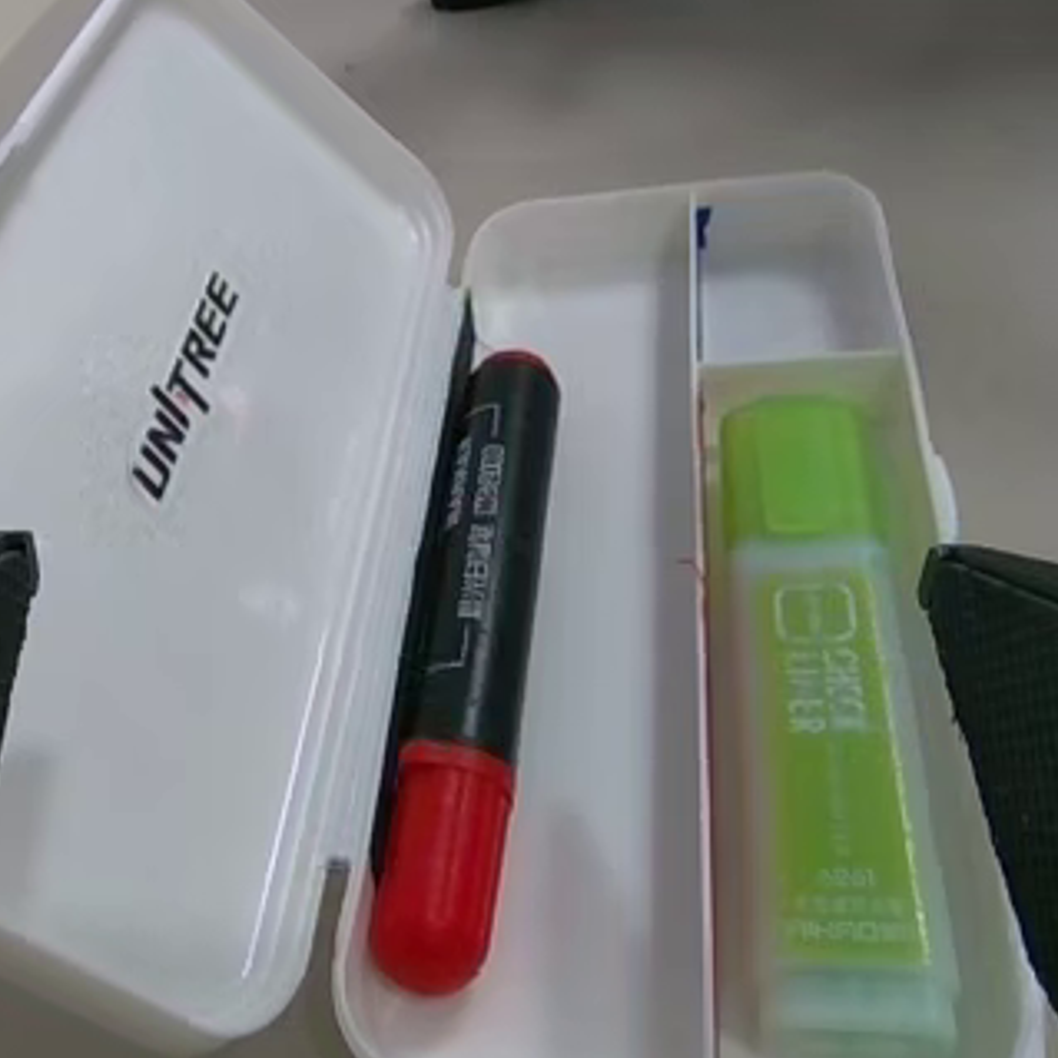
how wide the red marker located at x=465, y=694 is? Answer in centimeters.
2.1 cm
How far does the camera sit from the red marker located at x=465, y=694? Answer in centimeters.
20.5 cm
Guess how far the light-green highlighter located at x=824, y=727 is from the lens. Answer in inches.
7.8 in
